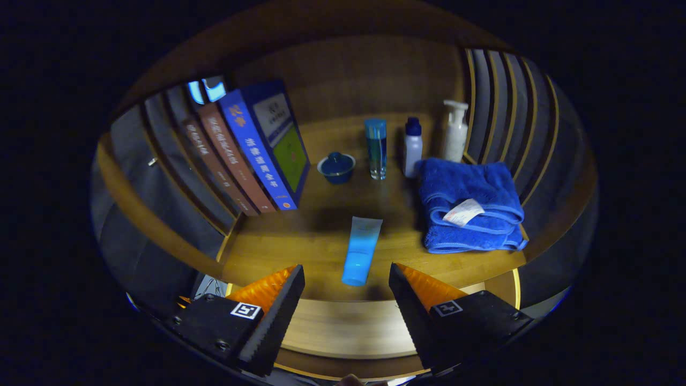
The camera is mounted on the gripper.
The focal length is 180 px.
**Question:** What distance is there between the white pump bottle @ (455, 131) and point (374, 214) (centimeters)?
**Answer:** It comes to 23.1 cm.

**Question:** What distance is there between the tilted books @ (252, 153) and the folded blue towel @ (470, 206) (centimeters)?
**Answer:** It comes to 30.4 cm.

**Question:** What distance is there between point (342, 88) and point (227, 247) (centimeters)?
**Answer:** It comes to 40.9 cm.

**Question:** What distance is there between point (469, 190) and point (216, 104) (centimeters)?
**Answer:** It comes to 36.6 cm.

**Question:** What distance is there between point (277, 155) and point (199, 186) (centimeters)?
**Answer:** It comes to 15.9 cm.

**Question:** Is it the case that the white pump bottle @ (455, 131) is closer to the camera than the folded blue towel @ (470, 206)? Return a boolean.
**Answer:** False

